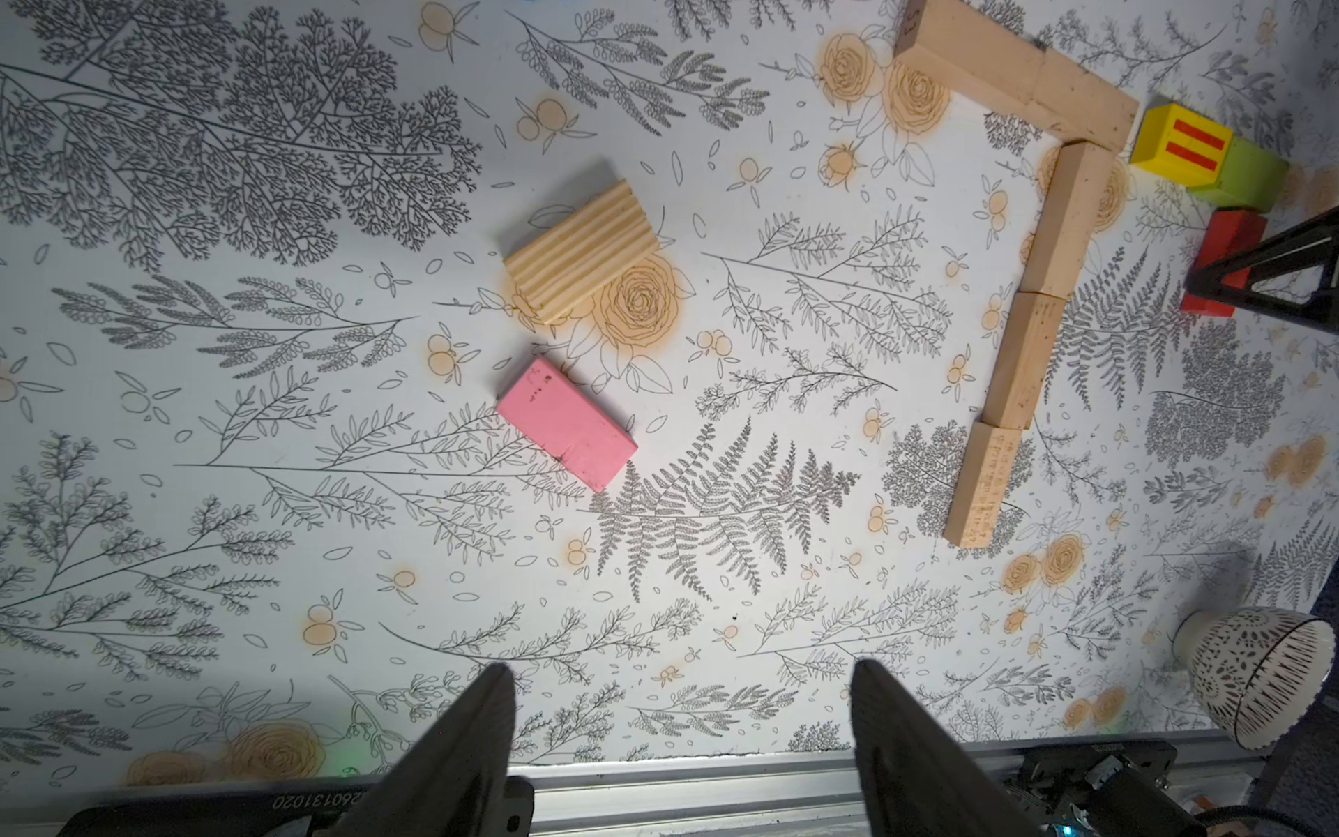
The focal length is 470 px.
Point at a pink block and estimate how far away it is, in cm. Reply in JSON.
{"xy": [541, 405], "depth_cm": 20.6}
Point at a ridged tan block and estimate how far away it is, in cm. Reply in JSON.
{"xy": [583, 254], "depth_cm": 19.6}
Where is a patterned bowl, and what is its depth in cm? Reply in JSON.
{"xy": [1229, 658], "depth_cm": 36.6}
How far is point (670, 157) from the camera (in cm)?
21.0
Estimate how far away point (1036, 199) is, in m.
0.268
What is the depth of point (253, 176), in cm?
17.1
